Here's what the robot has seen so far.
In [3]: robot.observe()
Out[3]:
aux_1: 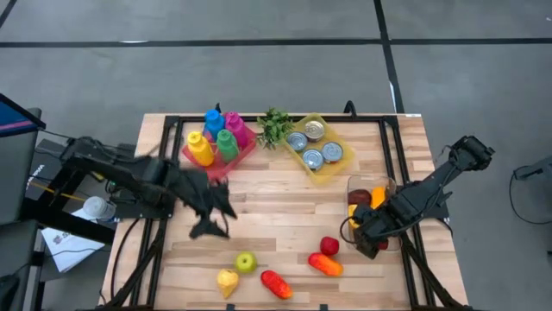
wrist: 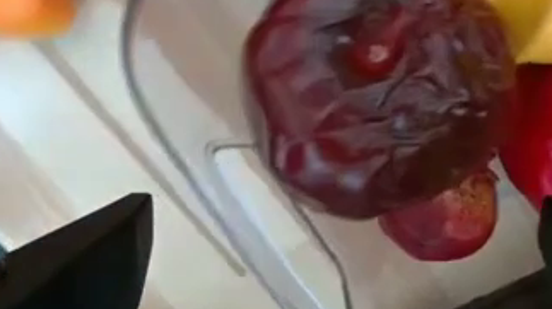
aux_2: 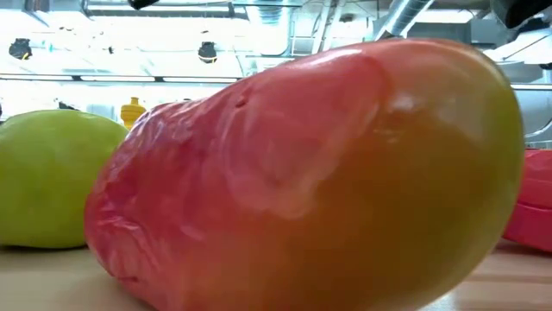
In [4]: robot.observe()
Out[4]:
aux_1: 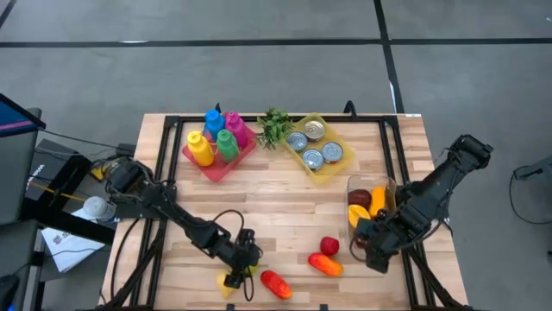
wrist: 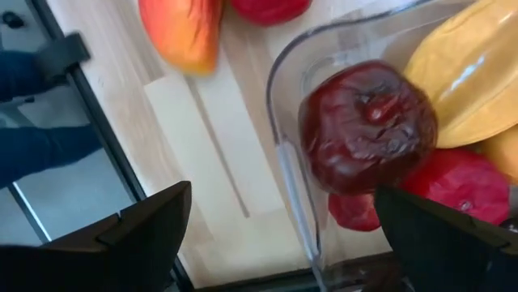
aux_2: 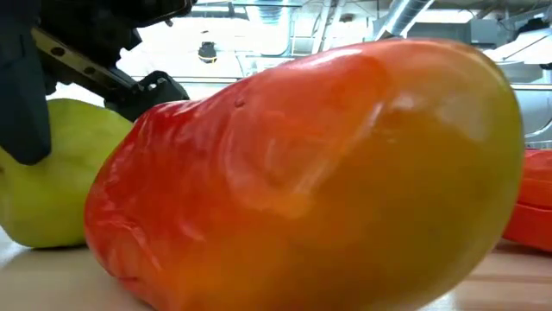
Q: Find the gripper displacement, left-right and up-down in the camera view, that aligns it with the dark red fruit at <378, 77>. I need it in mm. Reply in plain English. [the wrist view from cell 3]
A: To aim the arm at the dark red fruit at <378, 77>, jog it 9 mm right and 19 mm up.
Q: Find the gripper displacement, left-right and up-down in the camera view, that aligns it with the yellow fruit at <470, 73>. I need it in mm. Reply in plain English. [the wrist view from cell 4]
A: Lining up the fingers on the yellow fruit at <470, 73> means moving them 110 mm right and 43 mm up.
